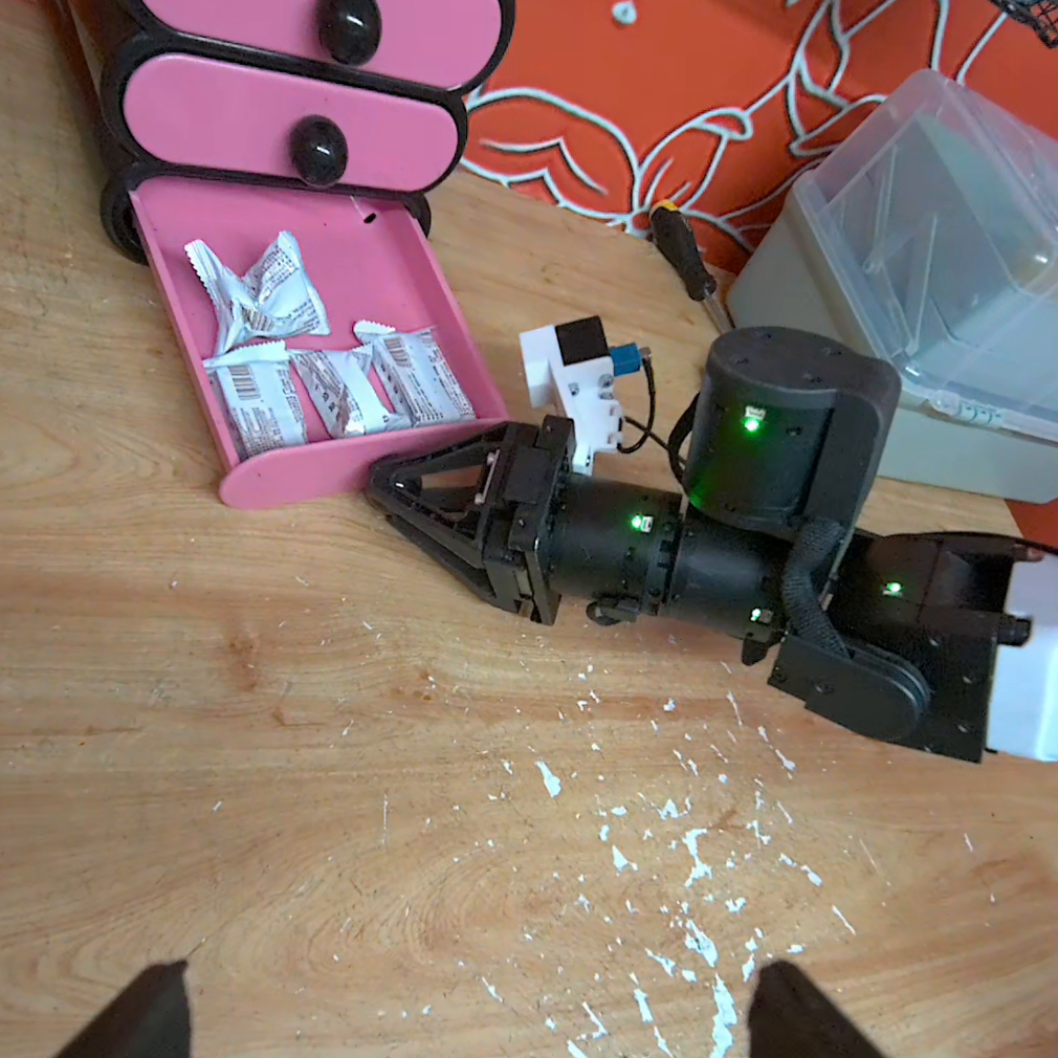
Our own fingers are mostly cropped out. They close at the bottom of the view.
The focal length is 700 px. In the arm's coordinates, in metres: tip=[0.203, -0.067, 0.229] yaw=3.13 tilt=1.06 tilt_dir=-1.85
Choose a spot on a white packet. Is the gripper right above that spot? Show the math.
White packet: pixel (265, 304)
Going straight down, the gripper lands at: (221, 1023)
Error right in the picture ≈ -0.033 m (measured in the arm's xy plane; from this camera angle, the point appears right of the landing spot)
Error up in the picture ≈ 0.324 m
Picture right, in the arm's axes = (cos(yaw), sin(yaw)) = (cos(3.13), sin(3.13)) = (-1.000, 0.012)
Picture up, in the arm's axes = (-sin(yaw), cos(yaw)) = (-0.012, -1.000)
Move = error right × picture right + error up × picture up = -0.033 × (-1.000, 0.012) + 0.324 × (-0.012, -1.000) = (0.029, -0.324) m
Goal = tip + move = (0.203, -0.067) + (0.029, -0.324) = (0.232, -0.391) m
Length of the move = √(0.029² + (-0.324)²) = 0.325 m
Lined up (within 0.02 m)? 0.325 ≥ 0.02, so no
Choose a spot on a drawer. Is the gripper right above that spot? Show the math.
Drawer: pixel (202, 111)
Going straight down, the gripper lands at: (221, 1023)
Error right in the picture ≈ -0.080 m
Error up in the picture ≈ 0.358 m
Picture right, in the arm's axes = (cos(yaw), sin(yaw)) = (cos(3.13), sin(3.13)) = (-1.000, 0.012)
Picture up, in the arm's axes = (-sin(yaw), cos(yaw)) = (-0.012, -1.000)
Move = error right × picture right + error up × picture up = -0.080 × (-1.000, 0.012) + 0.358 × (-0.012, -1.000) = (0.076, -0.359) m
Goal = tip + move = (0.203, -0.067) + (0.076, -0.359) = (0.279, -0.426) m
Length of the move = √(0.076² + (-0.359)²) = 0.367 m
Lined up (within 0.02 m)? 0.367 ≥ 0.02, so no
